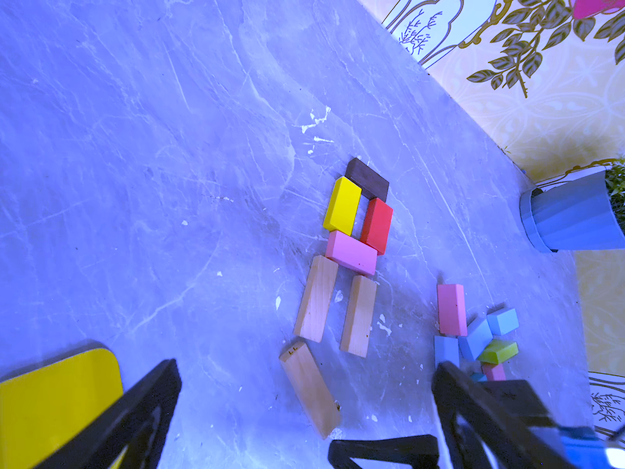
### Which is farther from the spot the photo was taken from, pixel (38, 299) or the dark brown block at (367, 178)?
the dark brown block at (367, 178)

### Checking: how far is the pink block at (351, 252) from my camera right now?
28.9 centimetres

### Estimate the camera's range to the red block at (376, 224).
31.8 centimetres

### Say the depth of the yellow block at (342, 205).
29.5 centimetres

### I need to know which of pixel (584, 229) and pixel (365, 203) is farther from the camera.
pixel (584, 229)

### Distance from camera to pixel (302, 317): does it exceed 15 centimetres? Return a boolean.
true

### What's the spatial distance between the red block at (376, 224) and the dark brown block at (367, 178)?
5.5 centimetres

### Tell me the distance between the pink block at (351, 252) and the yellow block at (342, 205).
5.0 centimetres

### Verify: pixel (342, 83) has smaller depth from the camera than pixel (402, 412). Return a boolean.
false

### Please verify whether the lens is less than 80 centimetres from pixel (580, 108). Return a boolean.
true

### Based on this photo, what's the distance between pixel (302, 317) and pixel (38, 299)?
19.1 centimetres

